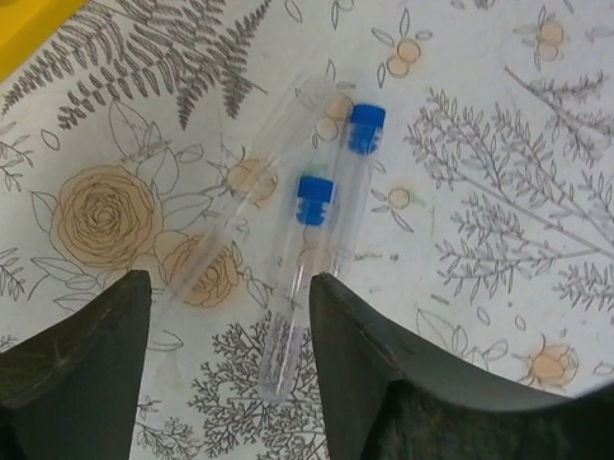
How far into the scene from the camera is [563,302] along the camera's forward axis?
23.4 centimetres

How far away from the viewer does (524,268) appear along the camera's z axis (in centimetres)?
23.1

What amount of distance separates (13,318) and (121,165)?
0.069 m

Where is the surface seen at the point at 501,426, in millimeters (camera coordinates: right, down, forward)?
(15, 16, 47)

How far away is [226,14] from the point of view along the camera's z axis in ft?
0.680

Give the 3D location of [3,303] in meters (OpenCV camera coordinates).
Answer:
(-0.111, 0.027, 0.188)

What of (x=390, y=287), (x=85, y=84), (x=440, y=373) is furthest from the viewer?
(x=390, y=287)

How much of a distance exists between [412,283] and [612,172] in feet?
0.311

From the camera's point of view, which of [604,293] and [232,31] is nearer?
[232,31]

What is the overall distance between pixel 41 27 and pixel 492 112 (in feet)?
0.579

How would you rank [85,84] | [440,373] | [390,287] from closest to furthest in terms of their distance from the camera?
[440,373], [85,84], [390,287]

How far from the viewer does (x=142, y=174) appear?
200 mm

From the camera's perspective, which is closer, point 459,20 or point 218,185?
point 218,185

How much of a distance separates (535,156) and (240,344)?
139 millimetres

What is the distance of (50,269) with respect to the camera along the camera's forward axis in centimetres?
19.2

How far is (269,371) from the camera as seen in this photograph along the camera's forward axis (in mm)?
208

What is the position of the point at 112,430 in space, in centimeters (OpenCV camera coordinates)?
(-3.7, 3.8, 10.1)

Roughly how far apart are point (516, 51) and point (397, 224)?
0.283 feet

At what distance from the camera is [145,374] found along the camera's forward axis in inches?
7.82

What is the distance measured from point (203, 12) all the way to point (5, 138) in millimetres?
89

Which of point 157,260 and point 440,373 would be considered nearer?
point 440,373

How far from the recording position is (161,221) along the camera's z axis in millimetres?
201

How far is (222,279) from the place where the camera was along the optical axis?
20.5 cm
